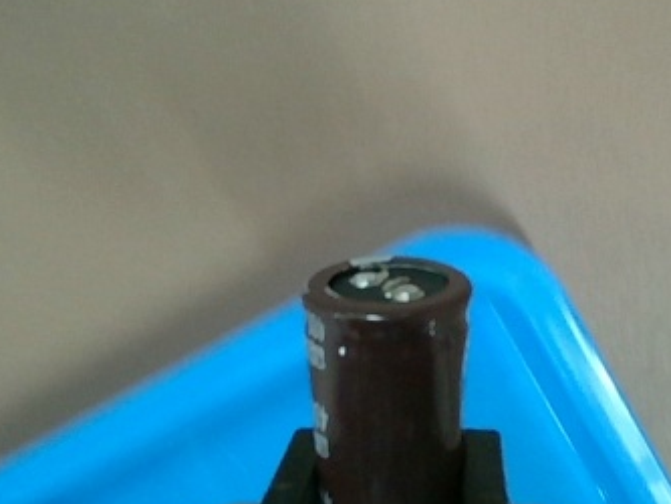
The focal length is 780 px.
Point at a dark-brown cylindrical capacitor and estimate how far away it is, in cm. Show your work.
Position in the image: (385, 319)
Edge pixels: (317, 442), (460, 442)
Span in the image = 460 - 317 = 143 px
True span ≈ 2.4 cm
Distance = focal length · true span / span in the image = 780 · 2.4 / 143 = 13.1 cm
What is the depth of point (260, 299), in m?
0.275
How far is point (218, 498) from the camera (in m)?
0.282
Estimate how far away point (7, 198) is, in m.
0.273
